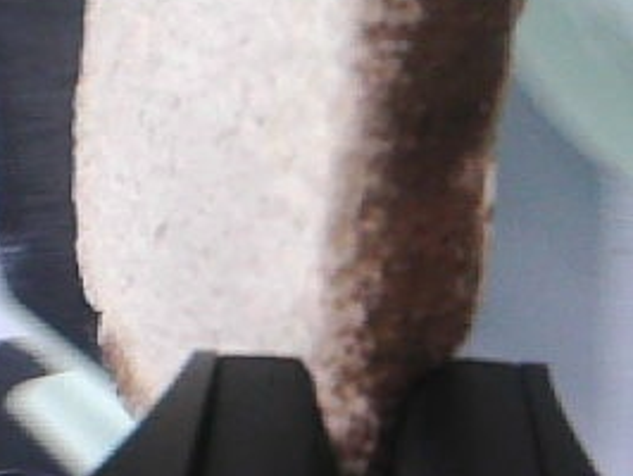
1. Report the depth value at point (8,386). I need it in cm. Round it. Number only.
43
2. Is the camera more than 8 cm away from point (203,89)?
yes
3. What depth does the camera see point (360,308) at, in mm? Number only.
103
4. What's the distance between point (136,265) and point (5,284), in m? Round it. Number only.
0.32
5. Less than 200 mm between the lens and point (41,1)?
no
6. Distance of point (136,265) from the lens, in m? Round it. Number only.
0.16
